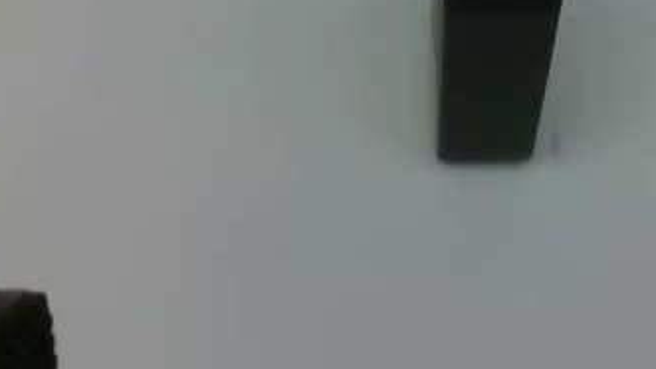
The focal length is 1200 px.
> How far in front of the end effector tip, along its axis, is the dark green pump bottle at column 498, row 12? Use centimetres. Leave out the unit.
20.9
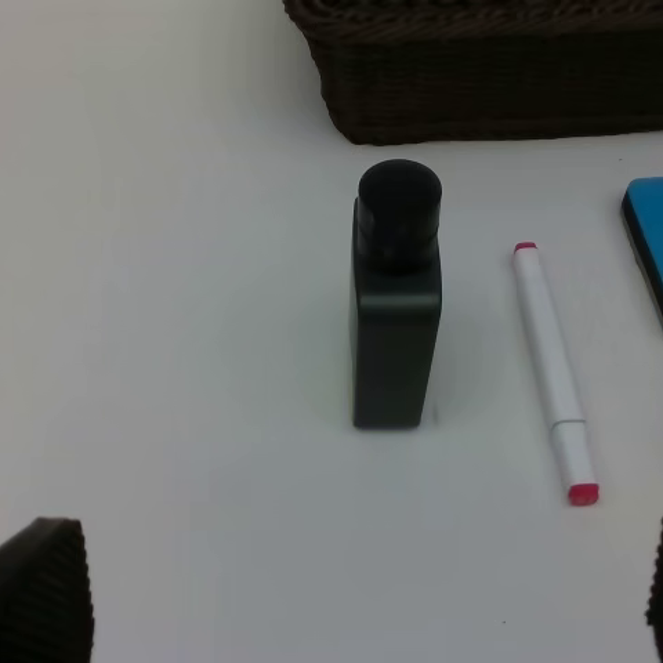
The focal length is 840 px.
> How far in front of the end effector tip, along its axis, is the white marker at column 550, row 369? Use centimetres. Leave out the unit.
27.9
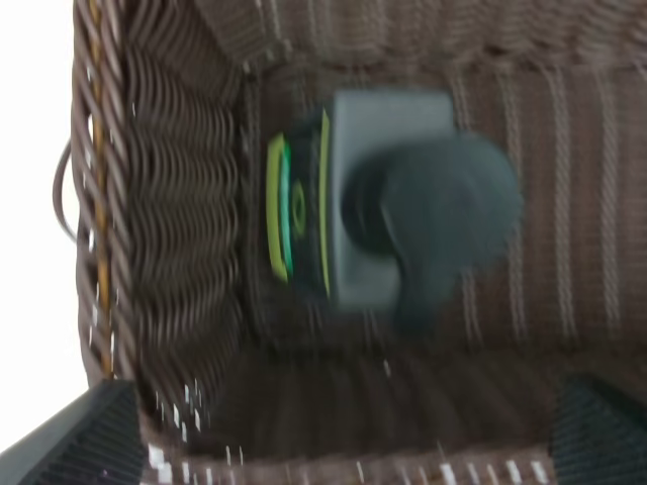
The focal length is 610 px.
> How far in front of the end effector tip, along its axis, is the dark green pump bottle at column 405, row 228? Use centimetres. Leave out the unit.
2.2
